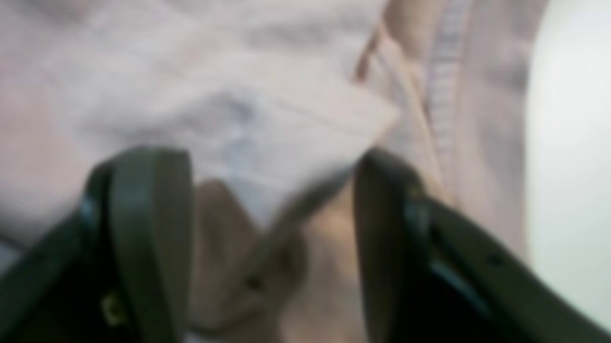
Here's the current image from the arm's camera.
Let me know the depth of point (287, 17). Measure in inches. Point (287, 17) appears at a camera distance of 5.3 in.
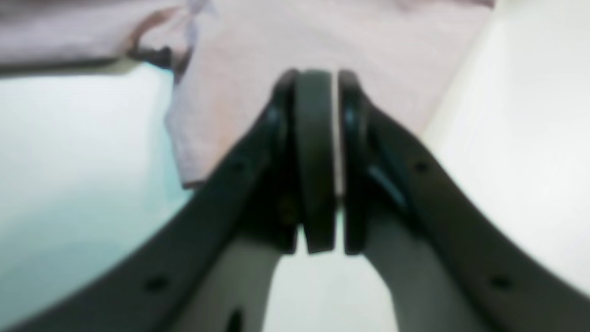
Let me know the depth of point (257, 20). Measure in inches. Point (257, 20) appears at a camera distance of 7.2 in.
